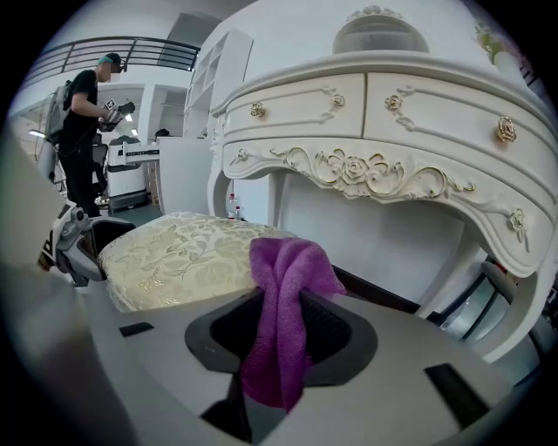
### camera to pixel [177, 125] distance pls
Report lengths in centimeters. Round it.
about 265 cm

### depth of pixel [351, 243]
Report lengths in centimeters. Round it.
about 60 cm

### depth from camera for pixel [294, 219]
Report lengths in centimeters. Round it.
about 80 cm

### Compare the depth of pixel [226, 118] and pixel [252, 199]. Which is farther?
pixel [252, 199]

